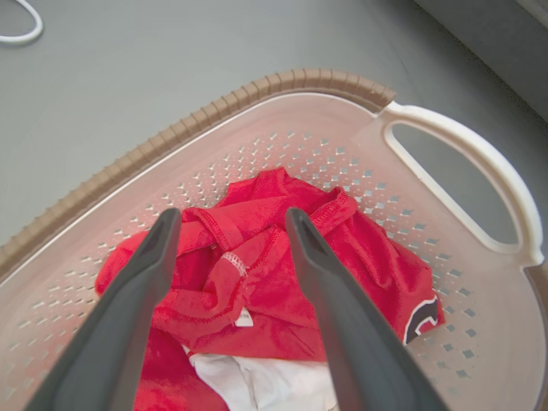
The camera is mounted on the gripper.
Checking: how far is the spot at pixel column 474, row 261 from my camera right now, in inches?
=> Close to 7.3 inches.
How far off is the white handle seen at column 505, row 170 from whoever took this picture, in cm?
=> It's 14.5 centimetres away.
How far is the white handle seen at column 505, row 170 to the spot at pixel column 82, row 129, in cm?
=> Just about 37.3 centimetres.
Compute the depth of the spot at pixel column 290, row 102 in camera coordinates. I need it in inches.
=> 7.0 inches.
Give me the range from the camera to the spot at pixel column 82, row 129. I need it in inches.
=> About 11.6 inches from the camera.
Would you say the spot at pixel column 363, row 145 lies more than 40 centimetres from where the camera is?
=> Nope
